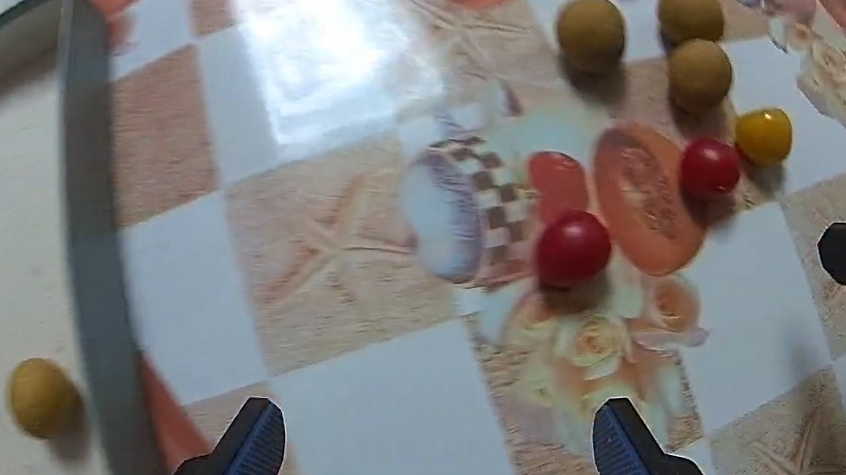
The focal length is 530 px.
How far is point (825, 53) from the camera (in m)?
0.18
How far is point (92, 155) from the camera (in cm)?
15.7
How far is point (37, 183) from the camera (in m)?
0.17
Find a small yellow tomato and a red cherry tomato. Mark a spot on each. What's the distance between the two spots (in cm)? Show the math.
Small yellow tomato: pixel (766, 129), depth: about 15.9 cm
Red cherry tomato: pixel (574, 243), depth: about 15.0 cm
Difference in the image plane: about 8.8 cm
Depth difference = 15.9 - 15.0 = 0.9 cm
Total distance = sqrt(difference in the image plane^2 + depth difference^2) = sqrt(8.8^2 + 0.9^2) = 8.8 cm
